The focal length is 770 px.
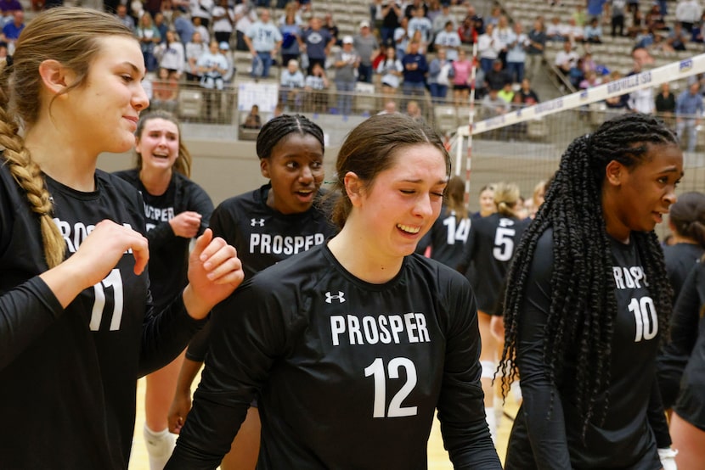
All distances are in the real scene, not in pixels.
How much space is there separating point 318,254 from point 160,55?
40.8ft

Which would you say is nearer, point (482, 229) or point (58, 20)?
point (58, 20)

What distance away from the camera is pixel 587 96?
536cm

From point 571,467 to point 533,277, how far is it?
62 centimetres

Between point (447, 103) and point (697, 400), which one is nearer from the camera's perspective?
point (697, 400)

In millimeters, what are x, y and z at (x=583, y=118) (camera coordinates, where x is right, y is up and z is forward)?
(3949, 1992, 13078)

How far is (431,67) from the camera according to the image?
15258mm

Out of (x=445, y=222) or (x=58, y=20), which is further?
(x=445, y=222)

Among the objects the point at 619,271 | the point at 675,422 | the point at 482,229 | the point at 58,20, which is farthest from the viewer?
the point at 482,229

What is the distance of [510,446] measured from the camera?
2.71 m

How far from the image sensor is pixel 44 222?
5.67 ft

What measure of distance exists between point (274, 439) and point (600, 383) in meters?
1.16

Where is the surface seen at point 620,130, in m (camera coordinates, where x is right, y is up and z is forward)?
(0.94, 0.37, 2.69)

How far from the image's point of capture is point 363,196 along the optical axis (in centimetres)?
207

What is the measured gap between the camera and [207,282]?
1.92 metres

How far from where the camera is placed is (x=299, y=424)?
1.94m

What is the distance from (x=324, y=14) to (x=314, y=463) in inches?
641

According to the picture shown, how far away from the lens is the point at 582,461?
8.27 feet

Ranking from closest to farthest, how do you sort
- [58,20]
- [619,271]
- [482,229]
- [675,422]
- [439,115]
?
1. [58,20]
2. [619,271]
3. [675,422]
4. [482,229]
5. [439,115]

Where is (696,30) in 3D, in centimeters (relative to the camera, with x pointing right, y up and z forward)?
(835, 495, 1858)

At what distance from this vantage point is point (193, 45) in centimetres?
1391

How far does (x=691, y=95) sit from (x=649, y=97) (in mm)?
719

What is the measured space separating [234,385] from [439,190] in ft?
2.41
